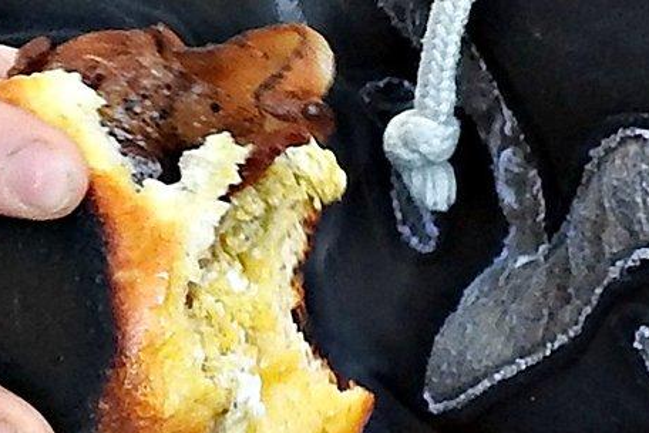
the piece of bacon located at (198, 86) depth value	42.1cm.
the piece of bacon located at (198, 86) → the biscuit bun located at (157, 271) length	3.7cm.
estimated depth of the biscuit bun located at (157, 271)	40.3cm.
